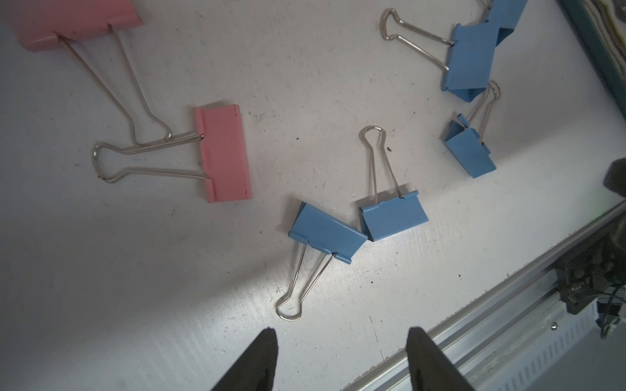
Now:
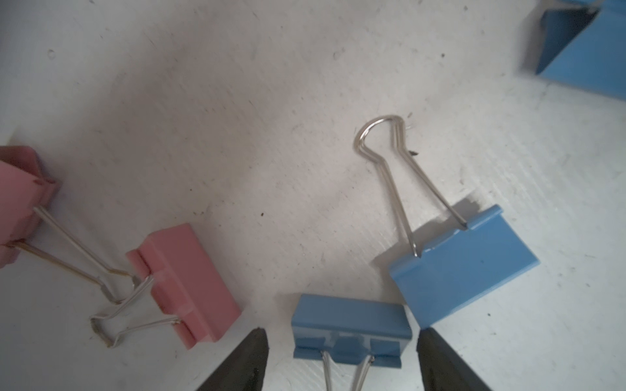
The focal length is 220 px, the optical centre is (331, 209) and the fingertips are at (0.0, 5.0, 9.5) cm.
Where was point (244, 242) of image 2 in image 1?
[276, 150]
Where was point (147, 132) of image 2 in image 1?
[240, 42]
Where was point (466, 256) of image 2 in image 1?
[399, 209]
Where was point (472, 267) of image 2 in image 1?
[401, 215]
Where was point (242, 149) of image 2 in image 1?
[301, 93]
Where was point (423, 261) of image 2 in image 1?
[379, 207]
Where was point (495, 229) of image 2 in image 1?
[413, 201]
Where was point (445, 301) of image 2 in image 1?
[385, 228]
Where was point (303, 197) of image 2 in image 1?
[326, 142]
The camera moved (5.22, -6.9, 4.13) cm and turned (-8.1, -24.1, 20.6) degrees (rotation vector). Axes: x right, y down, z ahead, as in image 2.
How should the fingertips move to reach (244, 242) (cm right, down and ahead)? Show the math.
Same point in image 1: (276, 150)
Lens distortion: small
Without the rotation = (276, 150) rotated by (8.1, 24.1, -20.6) degrees = (345, 125)
Shift in y = 125 − 242 = -117 px
Pixels from centre = 125 − 209 = -84 px
Depth = (focal length × move down − pixels from centre × move ahead) / shift = (220 × (-6.9) − (-84) × 4.13) / (-117) = (-1518 − (-346.92)) / (-117) = -1171.08 / (-117) = 10.0 cm
Right of the camera = (x − centre x) × depth / focal length = (244 − 331) × 10.0 / 220 = -4.0 cm
Down from the camera = (y − centre y) × depth / focal length = (242 − 209) × 10.0 / 220 = 1.5 cm
From the fingertips = (right, down, depth) − fingertips = (-4.0, 1.5, 10.0) − (0.0, 5.0, 9.5) = (-4.0, -3.5, 0.5) cm
Would closing now pinch that exact spot? no
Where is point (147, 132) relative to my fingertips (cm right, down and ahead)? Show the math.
Same point in image 1: (240, 42)
Lens distortion: small
Without the rotation = (240, 42) rotated by (8.1, 24.1, -20.6) degrees = (276, 42)
Shift in x = 276 − 147 = 129 px
Pixels from centre = 276 − 331 = -55 px
Depth = (focal length × move right − pixels from centre × move ahead) / shift = (220 × 5.22 − (-55) × 4.13) / 129 = (1148.4 − (-227.15)) / 129 = 1375.55 / 129 = 10.7 cm
Right of the camera ≈ -9.0 cm
Down from the camera ≈ -3.6 cm
From the fingertips = (right, down, depth) − fingertips = (-9.0, -3.6, 10.7) − (0.0, 5.0, 9.5) = (-9.0, -8.6, 1.2) cm
Would closing now pinch that exact spot? no
